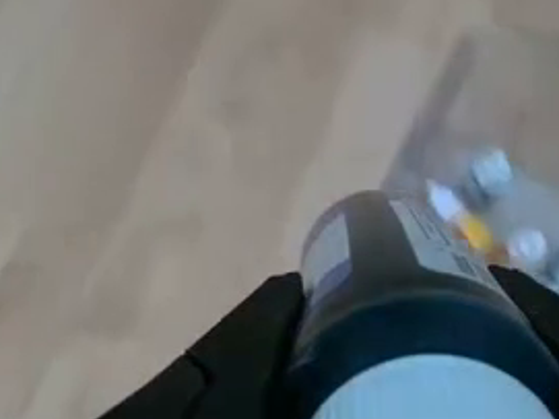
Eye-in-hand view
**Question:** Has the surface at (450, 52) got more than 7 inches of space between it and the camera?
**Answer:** yes

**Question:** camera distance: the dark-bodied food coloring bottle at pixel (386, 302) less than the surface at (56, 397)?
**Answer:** yes

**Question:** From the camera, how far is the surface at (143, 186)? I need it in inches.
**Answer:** 15.7 inches

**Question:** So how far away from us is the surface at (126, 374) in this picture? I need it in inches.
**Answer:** 14.4 inches

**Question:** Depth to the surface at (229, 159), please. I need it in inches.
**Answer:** 15.9 inches

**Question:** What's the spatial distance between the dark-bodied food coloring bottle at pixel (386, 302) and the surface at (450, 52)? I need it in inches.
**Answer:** 15.1 inches

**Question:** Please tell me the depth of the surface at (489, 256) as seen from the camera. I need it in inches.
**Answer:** 15.1 inches

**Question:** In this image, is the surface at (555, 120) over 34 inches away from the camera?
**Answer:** no

